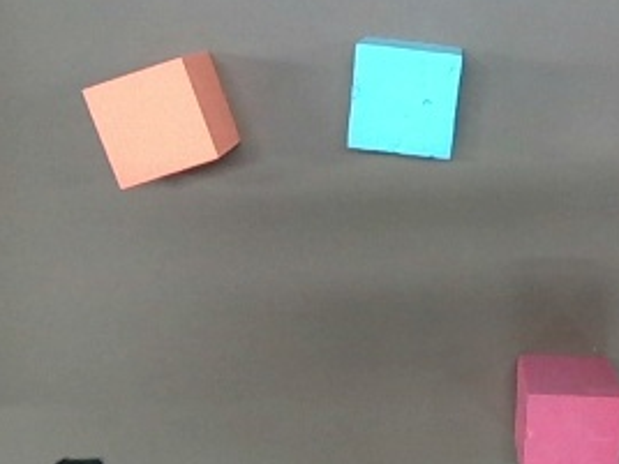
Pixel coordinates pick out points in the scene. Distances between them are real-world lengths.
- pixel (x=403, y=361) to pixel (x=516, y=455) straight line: 10.1cm
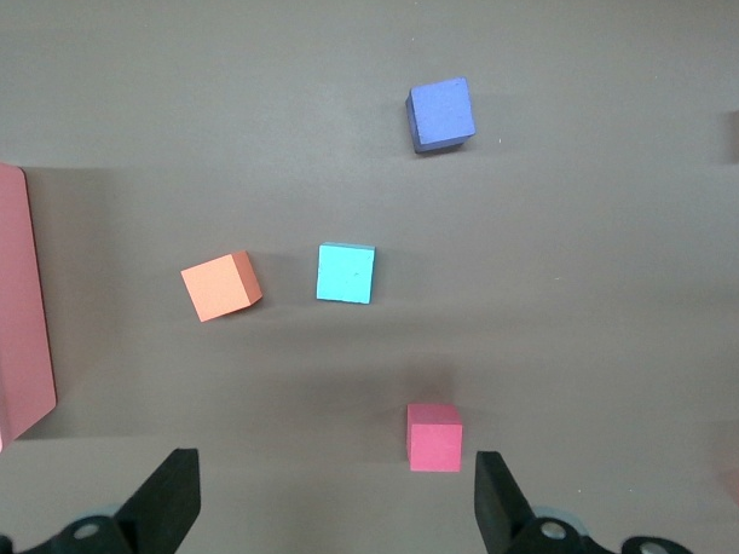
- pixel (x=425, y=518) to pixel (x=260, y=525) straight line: 21.9cm
